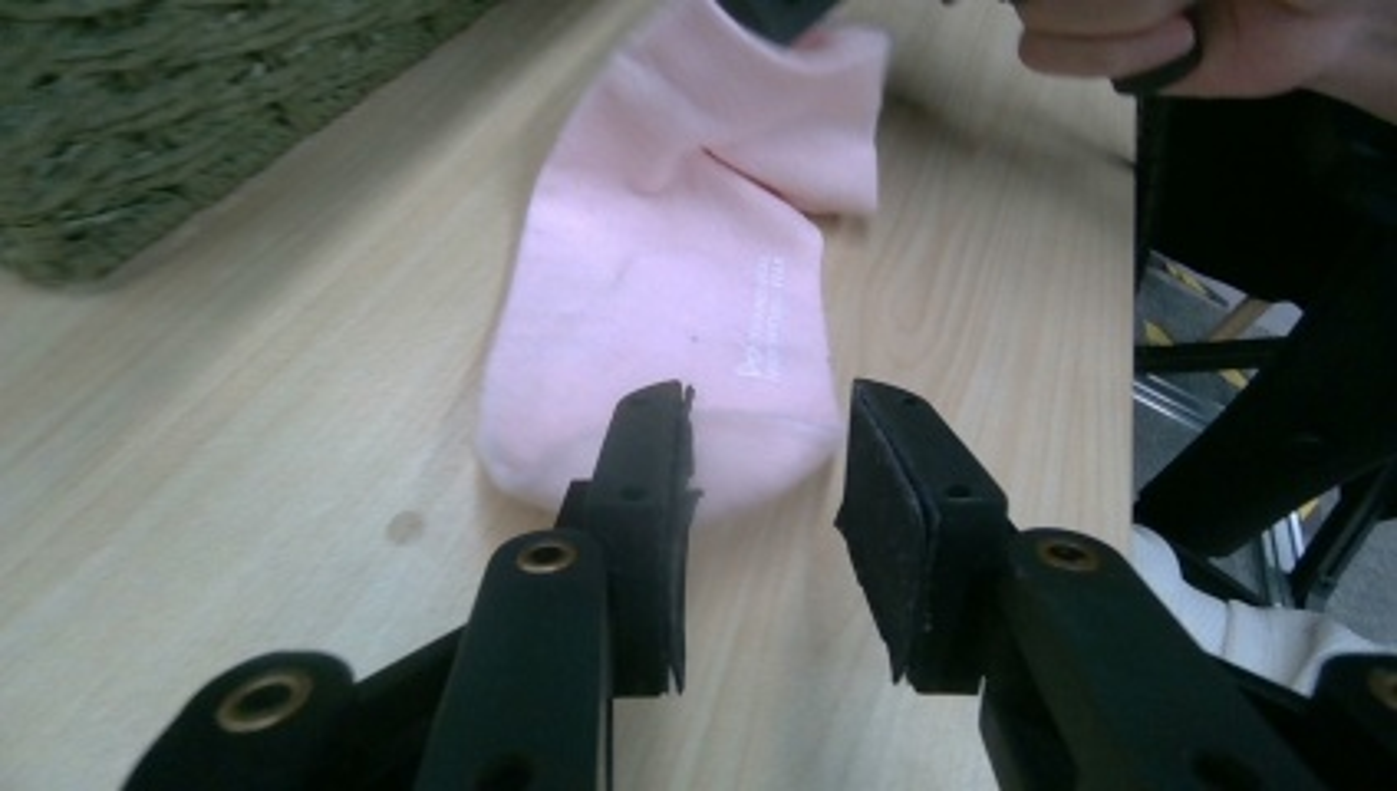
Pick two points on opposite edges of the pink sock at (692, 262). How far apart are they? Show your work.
Physical size: about 7.6 cm
Opposite edges: (521, 238), (818, 280)
Apparent size = sqrt((818 - 521)^2 + (280 - 238)^2) = 300 px
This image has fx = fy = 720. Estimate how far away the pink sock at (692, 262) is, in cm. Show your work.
Depth = focal length * physical size / apparent size = 720 * 7.6 / 300 = 18.2 cm
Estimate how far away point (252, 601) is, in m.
0.12
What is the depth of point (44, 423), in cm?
12.1
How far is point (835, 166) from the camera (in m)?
0.20
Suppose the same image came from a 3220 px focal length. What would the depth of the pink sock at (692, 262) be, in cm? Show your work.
Depth = focal length * physical size / apparent size = 3220 * 7.6 / 300 = 81.6 cm
